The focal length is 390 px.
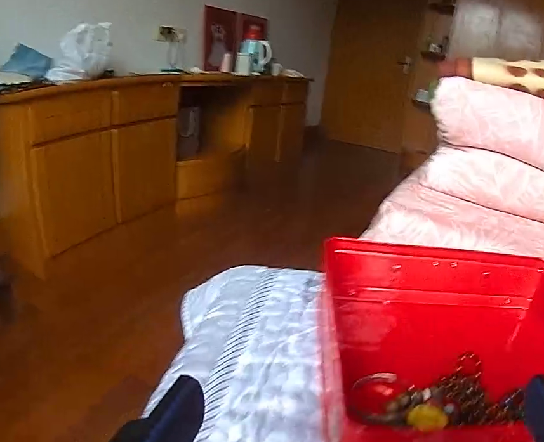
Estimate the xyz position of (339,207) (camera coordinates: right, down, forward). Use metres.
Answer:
(0.385, -0.078, 2.209)

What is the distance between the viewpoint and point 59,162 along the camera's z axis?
1.269 metres

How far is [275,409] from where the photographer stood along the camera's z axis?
0.816ft

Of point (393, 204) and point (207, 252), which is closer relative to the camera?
point (393, 204)

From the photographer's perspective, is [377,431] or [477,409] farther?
[477,409]

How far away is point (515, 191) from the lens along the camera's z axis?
0.821 m

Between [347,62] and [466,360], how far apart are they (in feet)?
13.406

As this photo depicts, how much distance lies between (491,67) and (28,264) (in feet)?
5.692

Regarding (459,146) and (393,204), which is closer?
(393,204)

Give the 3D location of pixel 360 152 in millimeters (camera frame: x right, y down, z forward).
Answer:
(838, -679, 3716)

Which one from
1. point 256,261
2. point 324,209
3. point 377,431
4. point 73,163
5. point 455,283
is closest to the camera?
point 377,431

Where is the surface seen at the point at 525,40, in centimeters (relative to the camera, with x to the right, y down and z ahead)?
(199.9, -163.3, 254.3)

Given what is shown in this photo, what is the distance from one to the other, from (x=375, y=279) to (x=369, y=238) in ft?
1.580

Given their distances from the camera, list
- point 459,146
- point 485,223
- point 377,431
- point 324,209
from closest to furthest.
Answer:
point 377,431 < point 485,223 < point 459,146 < point 324,209

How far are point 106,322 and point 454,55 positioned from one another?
321.7cm

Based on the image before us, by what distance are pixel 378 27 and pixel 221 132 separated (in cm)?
233.2

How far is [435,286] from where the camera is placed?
370 mm

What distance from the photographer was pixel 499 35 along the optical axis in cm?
264.8

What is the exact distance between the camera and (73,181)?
1.346 metres

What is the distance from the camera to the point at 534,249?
0.689 metres

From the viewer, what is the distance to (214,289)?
1.574 ft

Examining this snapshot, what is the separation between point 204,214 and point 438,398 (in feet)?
5.919

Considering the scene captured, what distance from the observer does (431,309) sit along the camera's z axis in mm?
371
